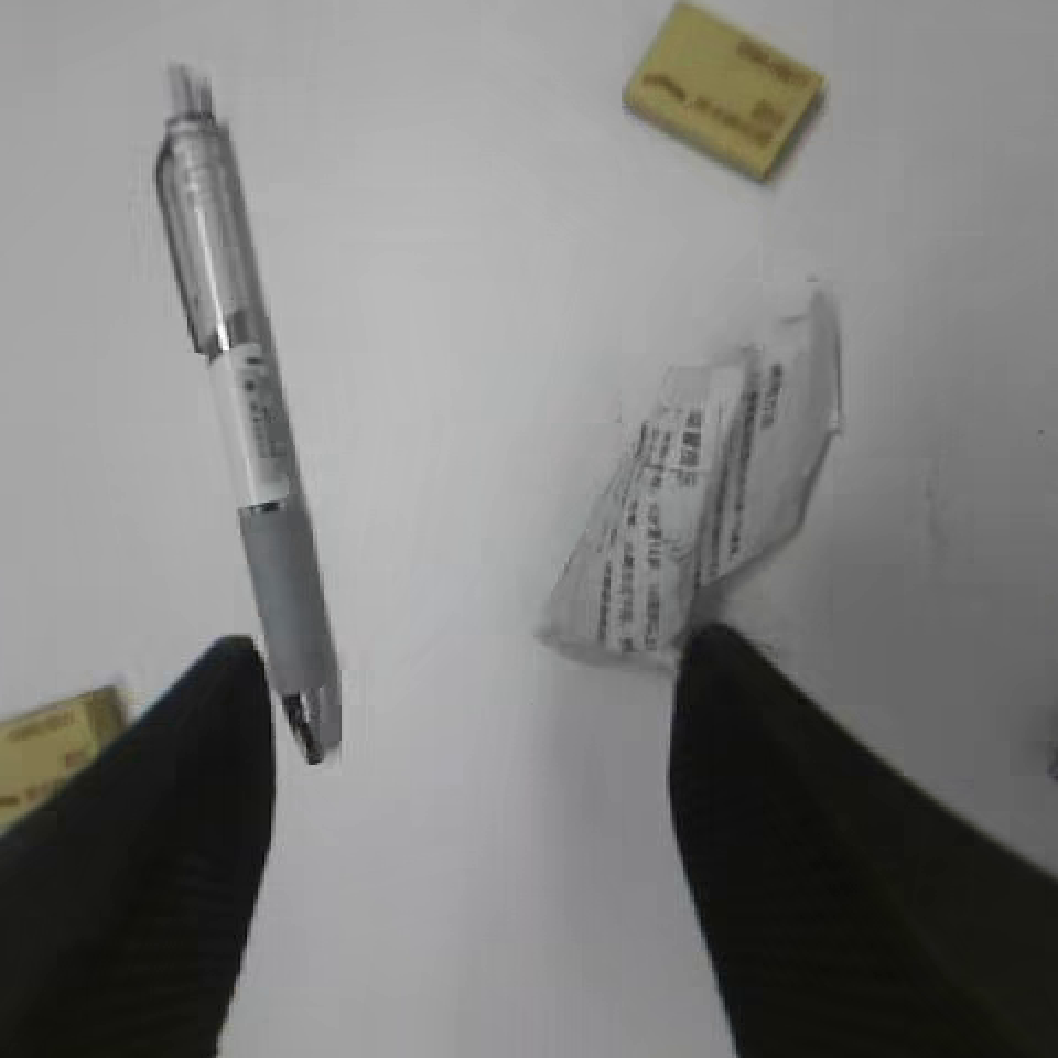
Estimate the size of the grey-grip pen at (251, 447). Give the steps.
Actual size ≈ 14.9 cm
Opposite edges: (173, 67), (317, 762)
Apparent size = √((317 − 173)² + (762 − 67)²) = 710 px
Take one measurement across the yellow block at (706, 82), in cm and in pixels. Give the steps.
Actual size ≈ 3.4 cm
Opposite edges: (648, 49), (801, 136)
Apparent size = √((801 − 648)² + (136 − 49)²) = 176 px
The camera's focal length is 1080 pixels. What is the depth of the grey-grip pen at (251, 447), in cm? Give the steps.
Distance from the camera = focal length × actual size / apparent size = 1080 × 14.9 / 710 = 22.7 cm
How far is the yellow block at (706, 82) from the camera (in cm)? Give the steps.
Distance from the camera = focal length × actual size / apparent size = 1080 × 3.4 / 176 = 20.9 cm
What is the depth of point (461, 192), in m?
0.224
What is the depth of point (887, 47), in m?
0.212
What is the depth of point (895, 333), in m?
0.212
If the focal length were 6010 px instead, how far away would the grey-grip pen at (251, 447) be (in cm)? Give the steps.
Distance from the camera = focal length × actual size / apparent size = 6010 × 14.9 / 710 = 126.1 cm
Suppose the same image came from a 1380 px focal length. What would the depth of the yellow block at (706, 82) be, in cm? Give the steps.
Distance from the camera = focal length × actual size / apparent size = 1380 × 3.4 / 176 = 26.7 cm
